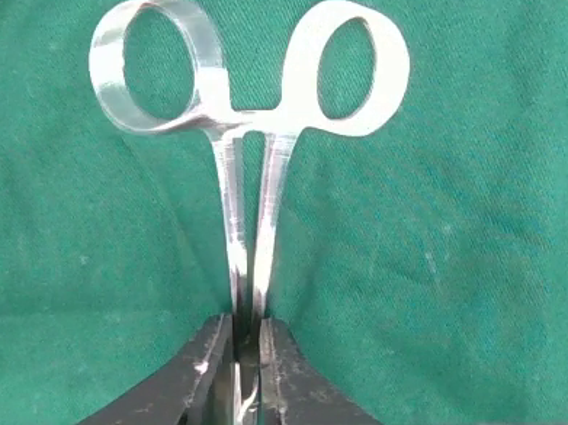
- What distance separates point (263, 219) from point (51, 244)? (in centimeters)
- 5.6 cm
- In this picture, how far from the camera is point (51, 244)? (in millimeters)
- 146 mm
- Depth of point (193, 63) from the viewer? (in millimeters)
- 135 mm
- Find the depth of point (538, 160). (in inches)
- 5.3 in
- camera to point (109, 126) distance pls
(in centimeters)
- 13.9 cm
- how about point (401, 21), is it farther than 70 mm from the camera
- yes
